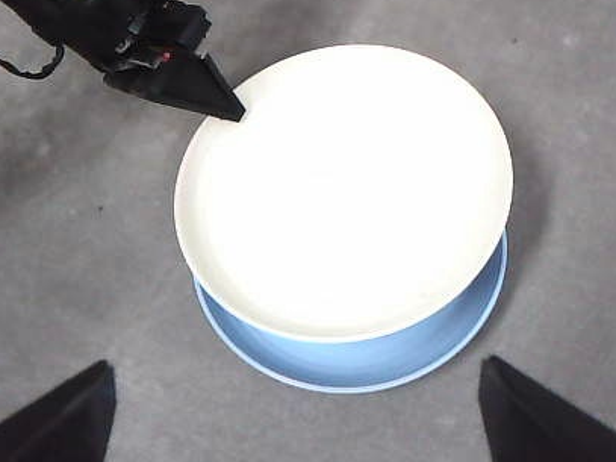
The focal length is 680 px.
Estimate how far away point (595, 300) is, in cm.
41.9
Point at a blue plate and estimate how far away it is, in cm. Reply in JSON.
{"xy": [406, 347], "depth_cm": 40.9}
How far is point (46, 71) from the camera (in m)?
0.522
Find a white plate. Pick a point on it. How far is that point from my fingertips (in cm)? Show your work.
Where the fingertips would meet: at (302, 381), depth ≈ 12.3 cm
White plate: at (345, 191), depth ≈ 43.5 cm
Forward = object depth - fingertip depth = 43.5 - 12.3 = 31.2 cm
Right of the fingertips ≈ 3.0 cm
Down from the fingertips ≈ -4.6 cm
Distance = √(forward² + right² + down²) = √(31.2² + 3.0² + (-4.6)²) = 31.7 cm
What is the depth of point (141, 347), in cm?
44.0
